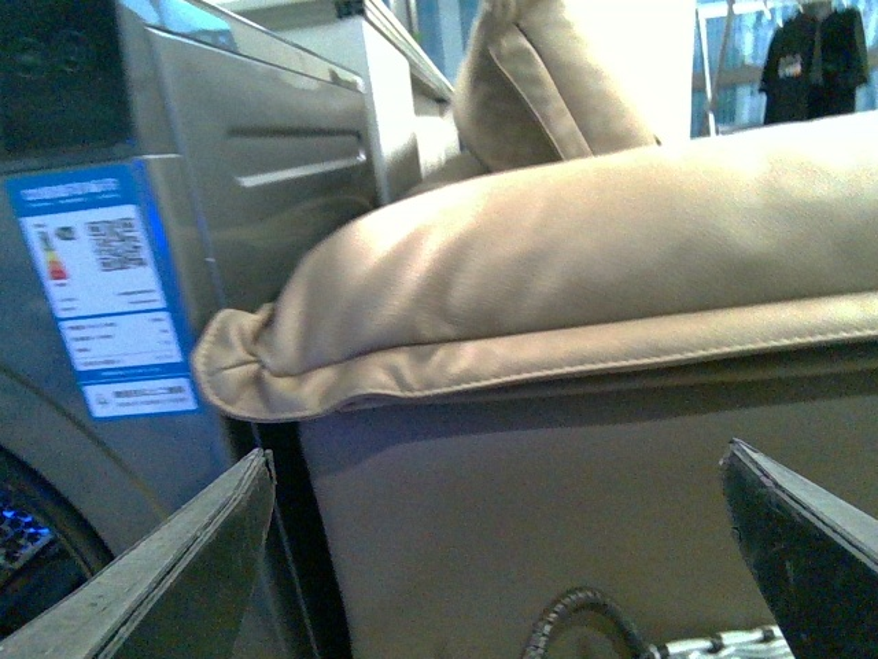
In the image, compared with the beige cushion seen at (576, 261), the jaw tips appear lower.
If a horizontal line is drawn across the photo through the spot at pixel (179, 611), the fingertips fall above it.
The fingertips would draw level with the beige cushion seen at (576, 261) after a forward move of 18.7 centimeters.
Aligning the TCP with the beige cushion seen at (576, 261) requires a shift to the right.
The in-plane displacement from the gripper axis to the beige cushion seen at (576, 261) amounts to 6.2 centimeters to the right and 3.8 centimeters down.
